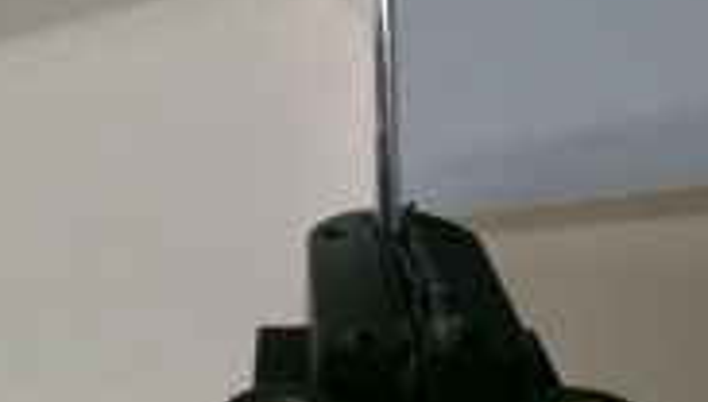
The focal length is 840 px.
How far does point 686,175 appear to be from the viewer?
0.311 m

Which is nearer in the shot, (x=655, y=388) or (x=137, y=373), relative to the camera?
(x=137, y=373)

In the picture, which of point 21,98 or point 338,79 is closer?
point 338,79

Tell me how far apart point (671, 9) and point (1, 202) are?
272 mm

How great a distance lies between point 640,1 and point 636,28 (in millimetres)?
14

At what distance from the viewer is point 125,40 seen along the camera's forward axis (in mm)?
221

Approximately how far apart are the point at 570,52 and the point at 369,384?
13.10 inches

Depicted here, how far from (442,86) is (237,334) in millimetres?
292

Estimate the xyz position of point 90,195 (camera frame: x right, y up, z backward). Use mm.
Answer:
(-66, 1, -208)

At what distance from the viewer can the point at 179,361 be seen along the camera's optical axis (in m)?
0.181

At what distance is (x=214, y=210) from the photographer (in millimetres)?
190

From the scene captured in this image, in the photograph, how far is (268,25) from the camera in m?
0.201

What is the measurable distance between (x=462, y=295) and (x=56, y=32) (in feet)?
0.585

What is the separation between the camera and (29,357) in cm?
19.8

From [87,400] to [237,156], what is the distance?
0.215ft

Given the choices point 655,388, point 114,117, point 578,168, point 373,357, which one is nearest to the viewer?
point 373,357

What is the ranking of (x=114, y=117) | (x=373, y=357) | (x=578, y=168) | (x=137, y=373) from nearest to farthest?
(x=373, y=357), (x=137, y=373), (x=114, y=117), (x=578, y=168)

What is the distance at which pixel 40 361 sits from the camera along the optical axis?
197 millimetres

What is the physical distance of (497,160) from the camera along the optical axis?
39.0cm

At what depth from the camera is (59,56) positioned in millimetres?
229

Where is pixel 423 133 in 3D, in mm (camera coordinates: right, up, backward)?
(35, 35, -441)

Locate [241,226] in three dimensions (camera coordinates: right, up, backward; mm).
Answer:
(-25, -6, -186)

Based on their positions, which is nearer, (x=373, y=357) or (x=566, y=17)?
(x=373, y=357)
